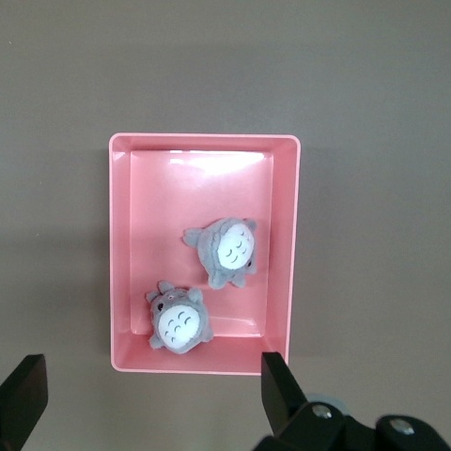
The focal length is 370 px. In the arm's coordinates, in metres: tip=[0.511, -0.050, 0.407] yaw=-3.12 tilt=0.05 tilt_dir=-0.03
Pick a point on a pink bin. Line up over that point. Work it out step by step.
Pink bin: at (194, 188)
Spot straight below the gripper: (182, 236)
Gap right in the image: about 0.020 m
Gap up in the image: about 0.073 m
Image right, in the arm's axes = (cos(yaw), sin(yaw)) = (cos(-3.12), sin(-3.12)) = (-1.000, -0.022)
Image up, in the arm's axes = (-sin(yaw), cos(yaw)) = (0.022, -1.000)
Move = gap right * image right + gap up * image up = 0.020 * (-1.000, -0.022) + 0.073 * (0.022, -1.000) = (-0.018, -0.073) m
Target = tip + move = (0.511, -0.050) + (-0.018, -0.073) = (0.493, -0.123) m
Distance to move = sqrt((-0.018)^2 + (-0.073)^2) = 0.075 m
Lined up before moving (within 0.02 m)? 0.075 >= 0.02, so no
